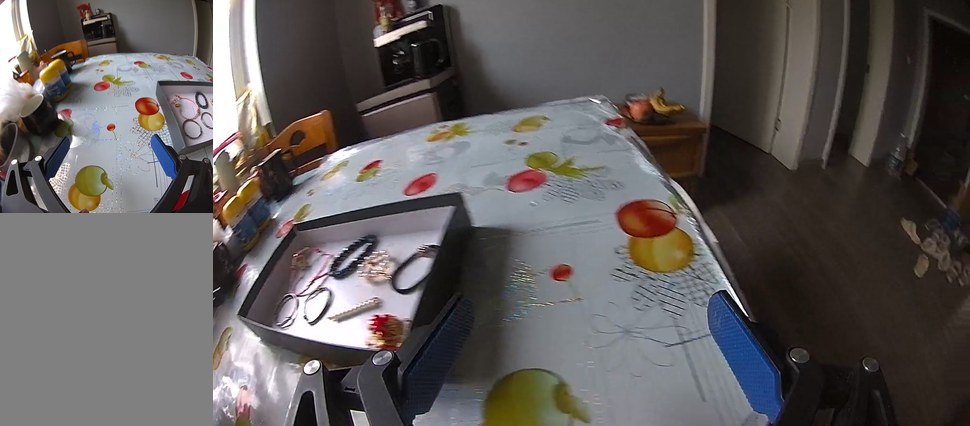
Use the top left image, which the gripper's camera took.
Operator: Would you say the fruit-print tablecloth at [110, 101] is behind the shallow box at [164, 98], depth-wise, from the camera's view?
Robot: Yes
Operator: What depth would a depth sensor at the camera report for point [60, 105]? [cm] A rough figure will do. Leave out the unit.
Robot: 28
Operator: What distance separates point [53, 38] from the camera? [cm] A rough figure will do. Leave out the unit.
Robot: 87
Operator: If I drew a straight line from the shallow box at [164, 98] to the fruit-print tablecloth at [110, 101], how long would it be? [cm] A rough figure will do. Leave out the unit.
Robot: 13
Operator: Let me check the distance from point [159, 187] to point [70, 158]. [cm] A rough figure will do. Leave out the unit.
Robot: 16
